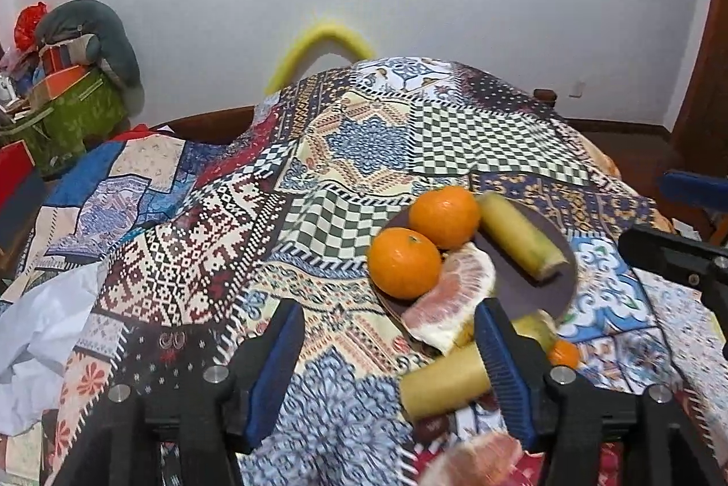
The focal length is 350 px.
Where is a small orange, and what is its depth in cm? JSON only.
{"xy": [404, 261], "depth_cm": 27.2}
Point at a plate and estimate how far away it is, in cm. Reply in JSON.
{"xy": [522, 295], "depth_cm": 29.5}
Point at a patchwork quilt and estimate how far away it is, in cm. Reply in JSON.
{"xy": [201, 235], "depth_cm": 33.3}
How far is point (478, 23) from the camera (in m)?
1.330
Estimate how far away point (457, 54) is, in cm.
142.4
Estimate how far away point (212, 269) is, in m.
0.299
